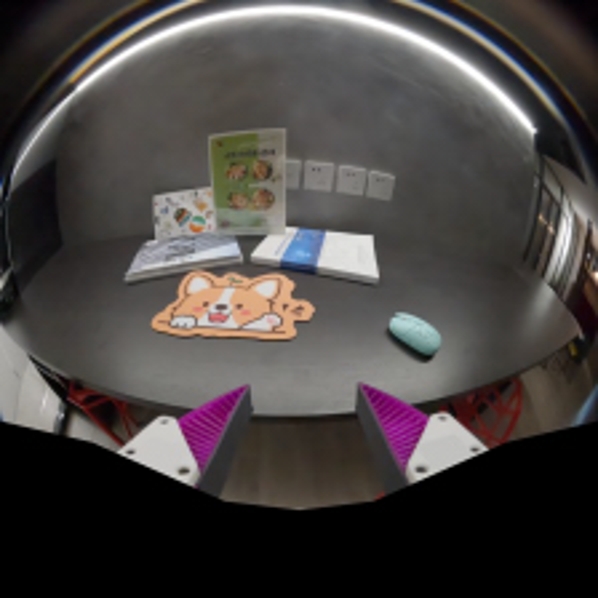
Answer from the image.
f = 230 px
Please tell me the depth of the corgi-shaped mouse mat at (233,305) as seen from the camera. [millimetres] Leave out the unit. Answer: 407
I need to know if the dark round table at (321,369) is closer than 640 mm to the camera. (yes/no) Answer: Yes
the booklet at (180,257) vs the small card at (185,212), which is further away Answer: small card
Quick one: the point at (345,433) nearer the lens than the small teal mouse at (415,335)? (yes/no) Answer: No
